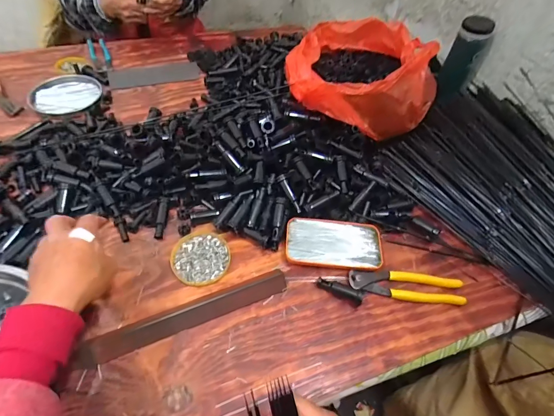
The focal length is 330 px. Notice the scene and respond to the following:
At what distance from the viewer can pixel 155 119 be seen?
657 millimetres

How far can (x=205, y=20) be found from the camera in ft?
5.41

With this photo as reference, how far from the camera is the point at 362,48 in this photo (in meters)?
0.71

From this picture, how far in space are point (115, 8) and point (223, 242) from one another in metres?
0.81

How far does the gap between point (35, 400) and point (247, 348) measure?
8.91 inches

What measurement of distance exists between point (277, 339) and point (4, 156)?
1.869 ft

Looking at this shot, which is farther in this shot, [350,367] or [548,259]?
[548,259]

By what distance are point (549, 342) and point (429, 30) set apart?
75.6cm

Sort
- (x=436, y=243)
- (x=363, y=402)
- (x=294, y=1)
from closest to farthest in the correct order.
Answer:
(x=436, y=243)
(x=363, y=402)
(x=294, y=1)

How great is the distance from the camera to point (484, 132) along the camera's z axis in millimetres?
609

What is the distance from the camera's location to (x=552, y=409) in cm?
50.9

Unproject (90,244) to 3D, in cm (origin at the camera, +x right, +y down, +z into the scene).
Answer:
(-19.8, 3.8, 34.6)

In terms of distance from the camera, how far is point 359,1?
3.542 feet

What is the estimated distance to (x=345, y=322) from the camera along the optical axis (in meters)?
0.44

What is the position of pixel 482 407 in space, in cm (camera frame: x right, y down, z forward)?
(41.2, 40.0, 65.6)

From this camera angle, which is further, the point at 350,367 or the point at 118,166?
the point at 118,166

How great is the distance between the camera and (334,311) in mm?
453

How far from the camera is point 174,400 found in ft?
1.23

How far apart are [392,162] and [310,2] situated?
1.09m

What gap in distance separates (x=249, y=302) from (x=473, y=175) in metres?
0.45

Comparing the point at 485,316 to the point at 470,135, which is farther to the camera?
the point at 470,135

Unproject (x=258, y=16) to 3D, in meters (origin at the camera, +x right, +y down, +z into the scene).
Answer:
(-0.101, -1.025, 1.756)

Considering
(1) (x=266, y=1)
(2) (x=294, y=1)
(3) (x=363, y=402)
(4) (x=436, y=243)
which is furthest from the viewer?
(1) (x=266, y=1)
